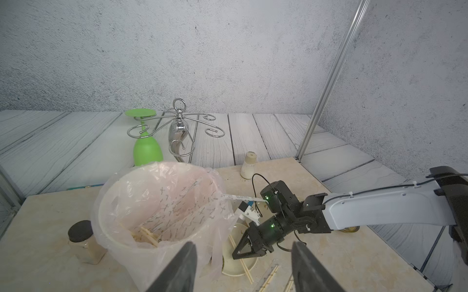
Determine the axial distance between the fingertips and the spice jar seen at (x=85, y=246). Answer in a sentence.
The forward offset of the spice jar seen at (x=85, y=246) from the gripper's fingertips along the gripper's axis is 16.8 centimeters.
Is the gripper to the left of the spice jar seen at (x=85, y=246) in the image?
No.
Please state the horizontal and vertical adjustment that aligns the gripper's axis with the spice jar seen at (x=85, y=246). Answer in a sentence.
Aligning the claw with the spice jar seen at (x=85, y=246) in the end effector's frame takes 33.3 centimeters left and 23.6 centimeters down.
